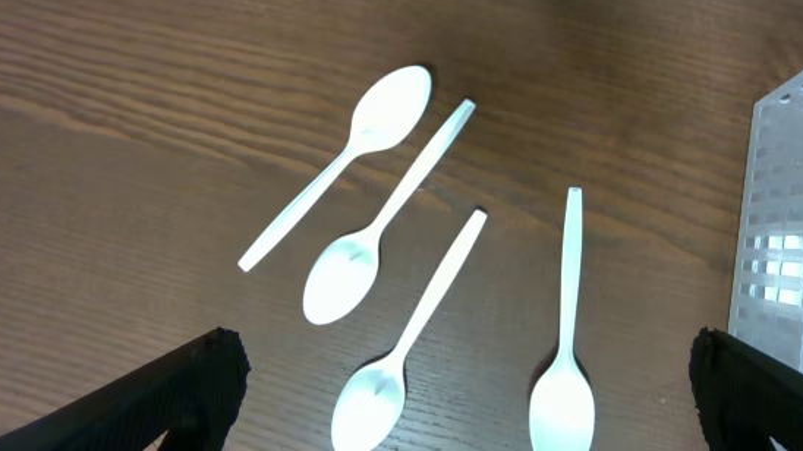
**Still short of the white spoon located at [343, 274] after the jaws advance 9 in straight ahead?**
No

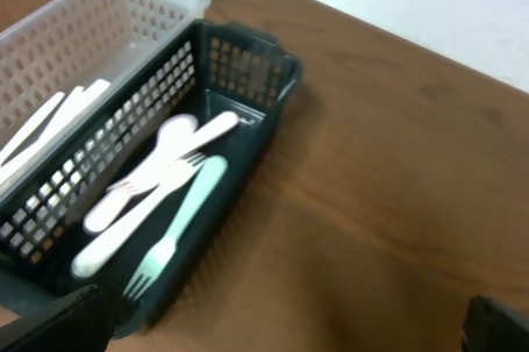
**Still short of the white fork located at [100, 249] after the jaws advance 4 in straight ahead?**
Yes

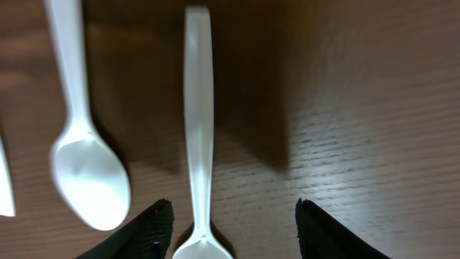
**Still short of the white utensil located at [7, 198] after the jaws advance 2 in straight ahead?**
No

